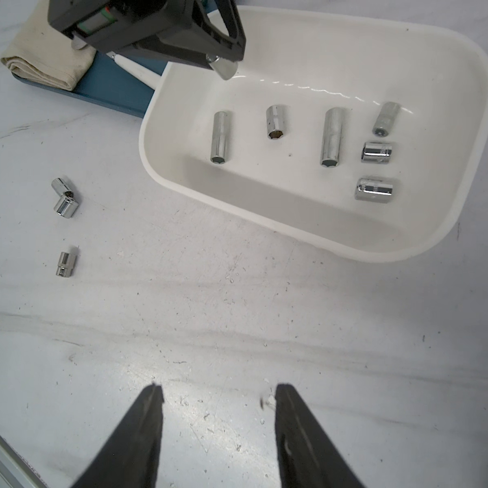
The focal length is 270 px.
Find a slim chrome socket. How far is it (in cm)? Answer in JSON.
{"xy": [333, 119], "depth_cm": 25.7}
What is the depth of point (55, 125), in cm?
36.9
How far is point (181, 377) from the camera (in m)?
0.26
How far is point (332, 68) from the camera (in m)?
0.25
